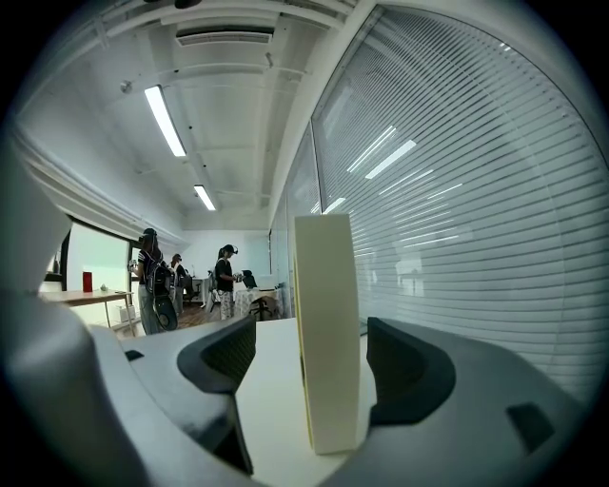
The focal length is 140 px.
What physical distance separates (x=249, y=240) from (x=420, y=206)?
180.97 inches

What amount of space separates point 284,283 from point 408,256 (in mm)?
2080

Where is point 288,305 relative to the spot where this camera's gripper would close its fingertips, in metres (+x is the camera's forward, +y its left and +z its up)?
(1.817, 0.246, -0.805)

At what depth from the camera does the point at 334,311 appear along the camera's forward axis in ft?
0.373

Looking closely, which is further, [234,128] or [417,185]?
[234,128]

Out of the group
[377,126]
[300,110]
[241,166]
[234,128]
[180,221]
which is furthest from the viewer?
[180,221]

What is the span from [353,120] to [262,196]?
149.73 inches

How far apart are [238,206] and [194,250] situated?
80.61 inches

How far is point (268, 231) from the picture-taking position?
4.583m

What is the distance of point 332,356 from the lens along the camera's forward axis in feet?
0.348

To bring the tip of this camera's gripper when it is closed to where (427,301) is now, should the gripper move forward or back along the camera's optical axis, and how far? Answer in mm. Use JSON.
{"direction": "forward", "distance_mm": 200}

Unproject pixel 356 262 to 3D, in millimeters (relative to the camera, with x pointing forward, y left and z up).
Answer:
(611, -218, -76)

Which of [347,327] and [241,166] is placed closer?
[347,327]

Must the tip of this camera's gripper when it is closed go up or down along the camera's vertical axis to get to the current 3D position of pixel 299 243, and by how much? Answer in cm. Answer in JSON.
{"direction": "up", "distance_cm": 5.4}

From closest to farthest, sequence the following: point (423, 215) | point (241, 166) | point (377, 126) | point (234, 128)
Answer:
point (423, 215), point (377, 126), point (234, 128), point (241, 166)

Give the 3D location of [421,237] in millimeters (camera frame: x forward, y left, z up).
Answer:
(336, -316, 21)

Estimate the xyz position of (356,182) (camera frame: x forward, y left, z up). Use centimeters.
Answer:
(59.7, -22.2, 28.2)

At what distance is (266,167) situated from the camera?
10.297ft

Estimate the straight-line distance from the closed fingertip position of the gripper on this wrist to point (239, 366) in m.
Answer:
0.057

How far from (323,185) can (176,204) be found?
16.396 ft

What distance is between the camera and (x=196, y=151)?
2.276m

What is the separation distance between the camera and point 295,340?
0.493 meters

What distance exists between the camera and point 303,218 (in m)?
0.129

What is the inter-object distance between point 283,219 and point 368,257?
6.090 ft

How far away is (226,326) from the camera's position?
6.3 centimetres

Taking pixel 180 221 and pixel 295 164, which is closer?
pixel 295 164

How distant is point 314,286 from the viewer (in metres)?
0.117
